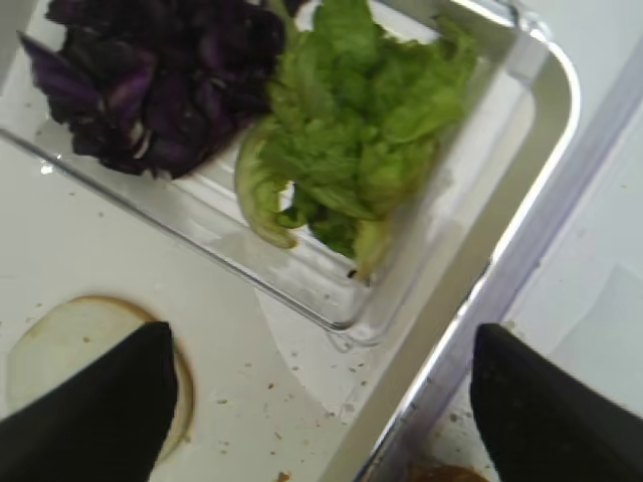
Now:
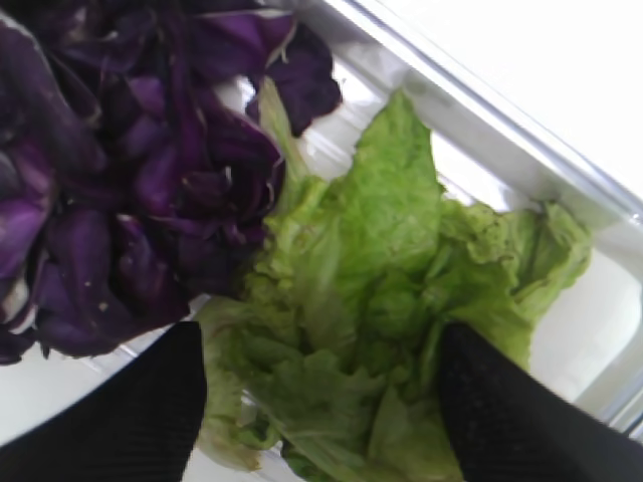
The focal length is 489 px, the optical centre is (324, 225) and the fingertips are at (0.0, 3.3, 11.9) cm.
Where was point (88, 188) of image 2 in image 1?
[173, 50]
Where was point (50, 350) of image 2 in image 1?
[158, 173]
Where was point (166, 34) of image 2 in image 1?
out of view
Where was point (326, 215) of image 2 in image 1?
[308, 42]
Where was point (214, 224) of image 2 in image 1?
[247, 71]
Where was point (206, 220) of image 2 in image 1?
[242, 70]
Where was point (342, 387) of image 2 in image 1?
[330, 140]
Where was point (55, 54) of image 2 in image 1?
out of view
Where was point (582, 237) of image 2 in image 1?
[464, 34]
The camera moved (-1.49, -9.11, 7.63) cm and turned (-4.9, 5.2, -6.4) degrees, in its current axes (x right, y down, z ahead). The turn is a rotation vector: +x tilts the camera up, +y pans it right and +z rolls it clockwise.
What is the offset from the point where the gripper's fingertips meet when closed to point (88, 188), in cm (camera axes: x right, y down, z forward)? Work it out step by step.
In image 1: (173, 50)
Lens distortion: small
Corrected for the turn = (173, 50) rotated by (4.9, -5.2, 6.4) degrees = (141, -25)
Shift in y = -25 - 188 = -213 px
Pixels from centre = -25 - 225 = -250 px
Depth = (focal length × move down - pixels from centre × move ahead) / shift = (489 × (-9.11) - (-250) × 7.63) / (-213) = (-4454.79 - (-1907.5)) / (-213) = -2547.29 / (-213) = 12.0 cm
Right of the camera = (x - centre x) × depth / focal length = (88 - 324) × 12.0 / 489 = -5.8 cm
Down from the camera = (y - centre y) × depth / focal length = (188 - 225) × 12.0 / 489 = -0.9 cm
Offset = (right, down, depth) - fingertips = (-5.8, -0.9, 12.0) - (0.0, 3.3, 11.9) = (-5.8, -4.2, 0.1) cm
Between the fingers? no
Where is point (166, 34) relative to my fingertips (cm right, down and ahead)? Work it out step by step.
In image 1: out of view, so can't triangulate
Estimated depth ≈ 11.4 cm
Right of the camera = (x - centre x) × depth / focal length = (166 - 324) × 11.4 / 489 = -3.7 cm
Down from the camera = (y - centre y) × depth / focal length = (34 - 225) × 11.4 / 489 = -4.5 cm
Offset = (right, down, depth) - fingertips = (-3.7, -4.5, 11.4) - (0.0, 3.3, 11.9) = (-3.7, -7.8, -0.5) cm
Between the fingers? no
